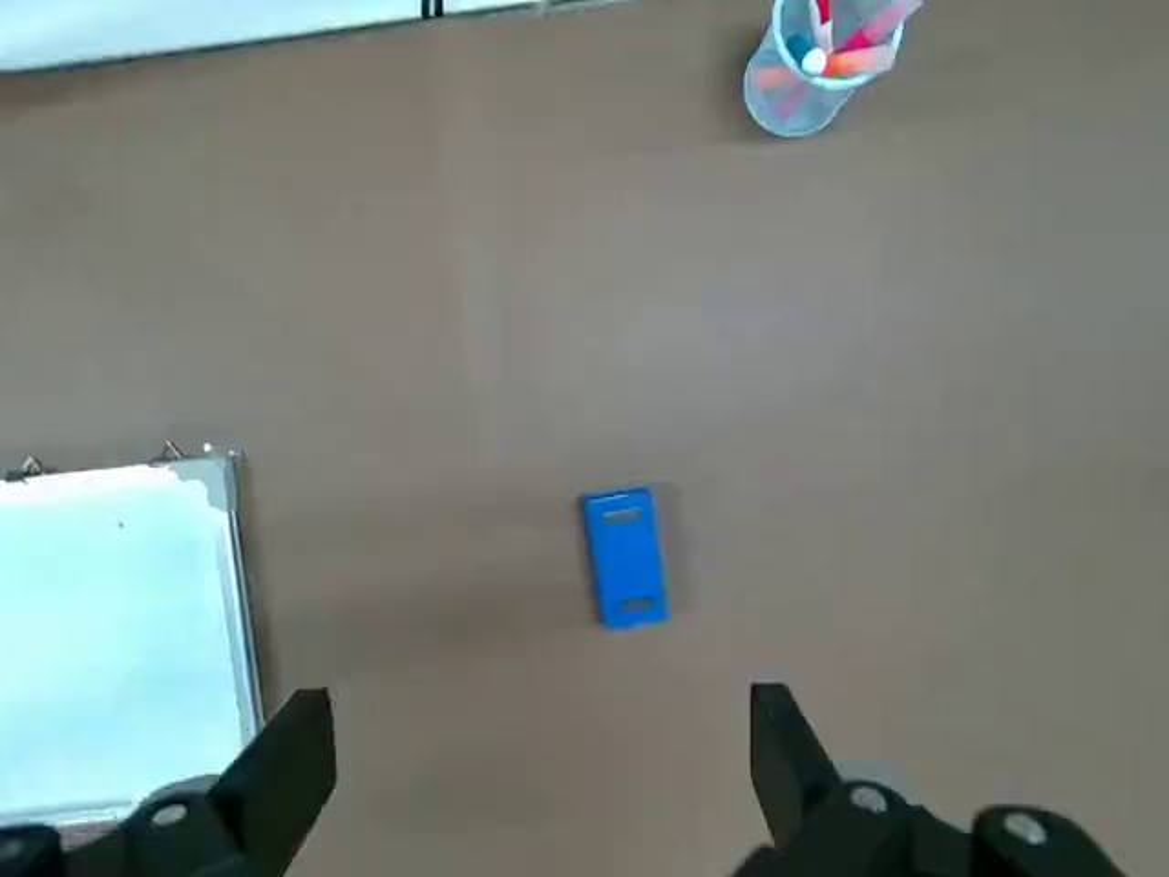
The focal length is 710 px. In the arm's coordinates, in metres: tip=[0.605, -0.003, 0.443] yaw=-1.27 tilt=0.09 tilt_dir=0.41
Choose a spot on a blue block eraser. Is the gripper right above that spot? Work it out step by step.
Blue block eraser: pixel (618, 516)
Spot straight below the gripper: (584, 492)
Offset right in the picture ≈ 0.027 m
Offset up in the picture ≈ -0.016 m
Picture right, in the arm's axes = (cos(yaw), sin(yaw)) = (cos(-1.27), sin(-1.27)) = (0.296, -0.955)
Picture up, in the arm's axes = (-sin(yaw), cos(yaw)) = (0.955, 0.296)
Move = offset right * picture right + offset up * picture up = 0.027 * (0.296, -0.955) + (-0.016) * (0.955, 0.296) = (-0.007, -0.031) m
New position = tip + move = (0.605, -0.003) + (-0.007, -0.031) = (0.598, -0.034) m
Length of the move = sqrt((-0.007)^2 + (-0.031)^2) = 0.032 m
Lined up (within 0.02 m)? 0.032 >= 0.02, so no
